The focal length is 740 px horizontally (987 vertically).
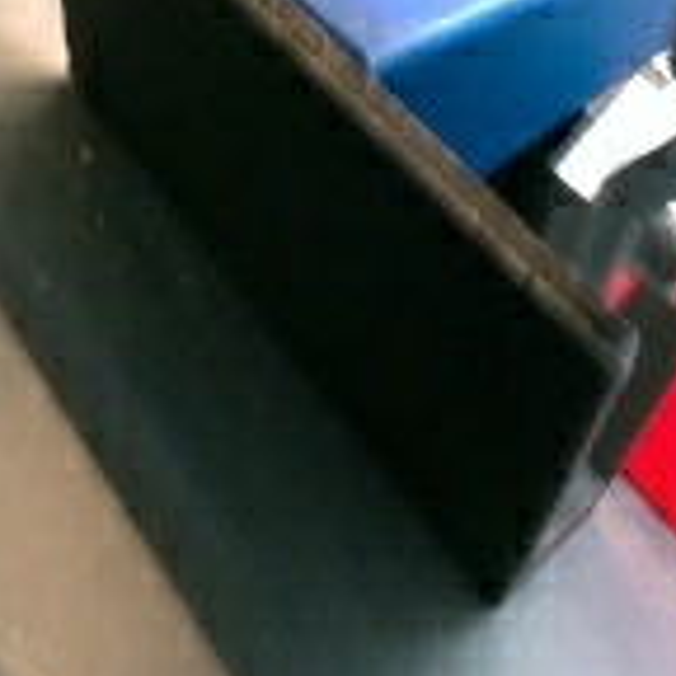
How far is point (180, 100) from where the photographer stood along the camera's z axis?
0.405ft

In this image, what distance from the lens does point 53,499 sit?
0.07 metres

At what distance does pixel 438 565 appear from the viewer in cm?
10.8

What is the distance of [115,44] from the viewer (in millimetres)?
134

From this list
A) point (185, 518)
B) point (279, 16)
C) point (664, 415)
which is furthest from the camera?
point (664, 415)

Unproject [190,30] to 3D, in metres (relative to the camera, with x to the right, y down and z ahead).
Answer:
(-0.023, -0.036, 0.113)

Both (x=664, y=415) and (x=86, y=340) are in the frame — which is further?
(x=664, y=415)

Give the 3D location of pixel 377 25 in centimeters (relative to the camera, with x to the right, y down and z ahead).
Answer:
(0.6, -3.5, 10.8)

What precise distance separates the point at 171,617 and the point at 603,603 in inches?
3.91

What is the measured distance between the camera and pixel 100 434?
0.08 m

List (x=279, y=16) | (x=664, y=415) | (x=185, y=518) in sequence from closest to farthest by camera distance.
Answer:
(x=185, y=518), (x=279, y=16), (x=664, y=415)

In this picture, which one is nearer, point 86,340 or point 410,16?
point 86,340

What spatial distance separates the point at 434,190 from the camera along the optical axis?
8.7cm

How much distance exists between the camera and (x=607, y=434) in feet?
0.56

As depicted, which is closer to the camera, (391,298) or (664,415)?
(391,298)

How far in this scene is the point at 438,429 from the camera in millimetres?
103

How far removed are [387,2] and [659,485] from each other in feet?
0.52

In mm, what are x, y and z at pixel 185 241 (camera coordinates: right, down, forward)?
(-28, -13, 134)

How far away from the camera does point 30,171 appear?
0.11 meters

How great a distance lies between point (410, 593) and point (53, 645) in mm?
51

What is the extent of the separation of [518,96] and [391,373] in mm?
51

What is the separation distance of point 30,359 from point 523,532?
0.06 meters

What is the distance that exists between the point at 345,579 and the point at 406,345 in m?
0.03
